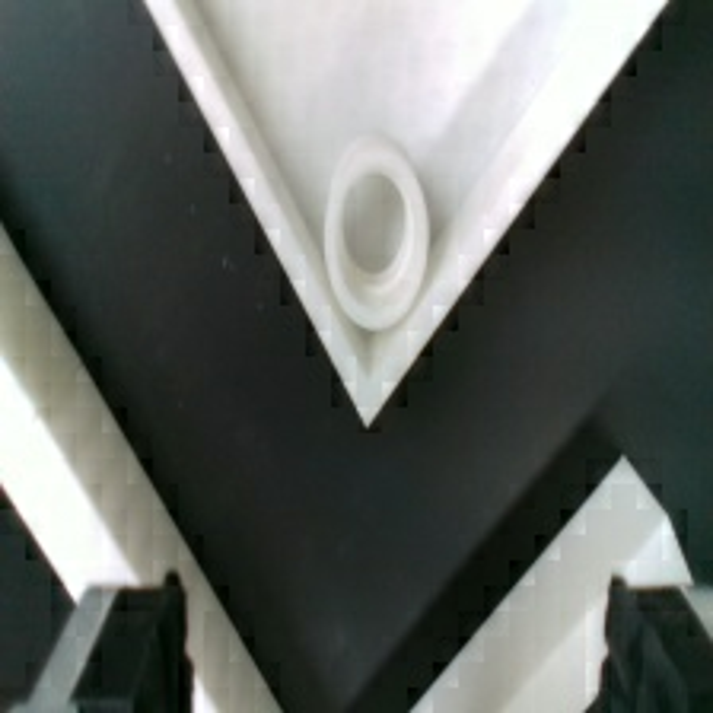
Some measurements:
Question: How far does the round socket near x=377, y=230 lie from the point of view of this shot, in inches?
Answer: About 7.2in.

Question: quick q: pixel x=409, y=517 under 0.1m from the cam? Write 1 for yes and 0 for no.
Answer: 0

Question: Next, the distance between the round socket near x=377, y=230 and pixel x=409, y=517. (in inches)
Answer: 2.7in

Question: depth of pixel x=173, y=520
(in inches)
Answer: 7.8in or so.

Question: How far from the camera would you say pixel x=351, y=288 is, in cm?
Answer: It's 16.5cm away.

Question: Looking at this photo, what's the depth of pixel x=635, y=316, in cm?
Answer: Close to 19.5cm.

